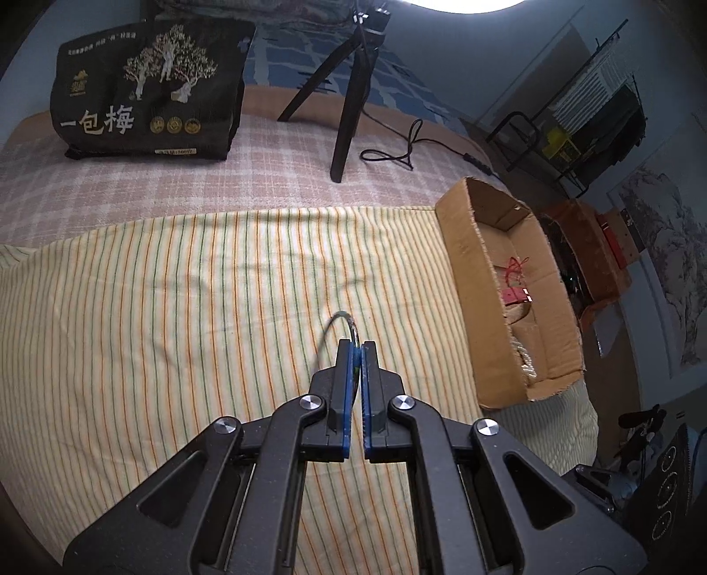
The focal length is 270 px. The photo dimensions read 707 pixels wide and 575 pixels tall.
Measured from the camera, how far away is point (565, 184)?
239.1cm

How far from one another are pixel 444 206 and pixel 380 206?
83 millimetres

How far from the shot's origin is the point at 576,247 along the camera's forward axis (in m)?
1.25

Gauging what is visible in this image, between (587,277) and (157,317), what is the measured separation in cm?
188.0

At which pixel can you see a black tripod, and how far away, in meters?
(349, 97), 0.243 meters

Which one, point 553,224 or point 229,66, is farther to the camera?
point 553,224

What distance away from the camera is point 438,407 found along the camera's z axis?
0.705ft

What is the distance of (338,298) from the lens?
8.94 inches

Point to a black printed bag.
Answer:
[146,89]

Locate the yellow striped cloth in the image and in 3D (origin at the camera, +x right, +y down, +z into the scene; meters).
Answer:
[177,310], at (-0.128, 0.023, 0.166)

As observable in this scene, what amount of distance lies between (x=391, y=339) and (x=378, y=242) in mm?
97

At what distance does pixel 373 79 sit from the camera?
56.5 centimetres

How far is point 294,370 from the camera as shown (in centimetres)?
18.5

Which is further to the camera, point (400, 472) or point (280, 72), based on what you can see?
point (280, 72)

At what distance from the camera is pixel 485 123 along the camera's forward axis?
5.898 feet

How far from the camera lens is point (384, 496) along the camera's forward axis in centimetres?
16.2

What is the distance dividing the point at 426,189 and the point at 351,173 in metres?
0.12

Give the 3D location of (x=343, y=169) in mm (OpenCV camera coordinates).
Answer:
(-13, -127, 301)

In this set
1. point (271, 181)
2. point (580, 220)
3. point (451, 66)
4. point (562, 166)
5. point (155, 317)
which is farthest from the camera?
point (562, 166)

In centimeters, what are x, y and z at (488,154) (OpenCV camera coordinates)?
(91.0, -84.4, 155.5)
